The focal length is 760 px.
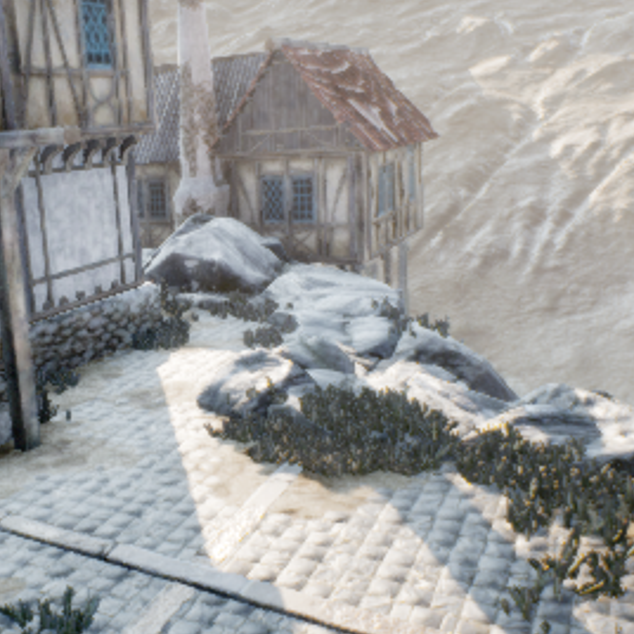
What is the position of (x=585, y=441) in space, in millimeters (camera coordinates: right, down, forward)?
(2877, 1366, 9625)

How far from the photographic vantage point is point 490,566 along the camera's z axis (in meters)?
7.35

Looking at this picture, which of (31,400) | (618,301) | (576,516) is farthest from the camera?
(618,301)

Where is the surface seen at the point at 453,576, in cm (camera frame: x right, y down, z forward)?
(108, 223, 717)

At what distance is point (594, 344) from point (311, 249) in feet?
72.5

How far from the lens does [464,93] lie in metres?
64.2

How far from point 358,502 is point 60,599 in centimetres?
328

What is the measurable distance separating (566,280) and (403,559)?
38278mm

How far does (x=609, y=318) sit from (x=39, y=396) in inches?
1369

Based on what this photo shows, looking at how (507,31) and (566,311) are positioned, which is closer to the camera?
(566,311)

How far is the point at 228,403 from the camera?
422 inches

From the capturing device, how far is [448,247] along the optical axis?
154ft

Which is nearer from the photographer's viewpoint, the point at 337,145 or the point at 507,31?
the point at 337,145

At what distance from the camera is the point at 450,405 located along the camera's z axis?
34.6 ft

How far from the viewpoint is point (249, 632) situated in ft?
20.5

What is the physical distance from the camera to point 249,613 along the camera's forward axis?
6486 millimetres

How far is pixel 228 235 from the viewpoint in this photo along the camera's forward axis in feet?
61.7

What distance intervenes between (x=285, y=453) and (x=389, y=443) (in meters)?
1.20

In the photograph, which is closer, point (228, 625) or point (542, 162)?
point (228, 625)

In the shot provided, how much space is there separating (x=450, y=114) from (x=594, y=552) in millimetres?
56998

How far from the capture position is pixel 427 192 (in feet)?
172

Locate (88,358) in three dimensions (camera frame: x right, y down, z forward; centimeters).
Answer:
(-412, 74, 1309)

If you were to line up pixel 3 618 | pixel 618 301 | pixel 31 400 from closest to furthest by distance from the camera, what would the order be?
1. pixel 3 618
2. pixel 31 400
3. pixel 618 301
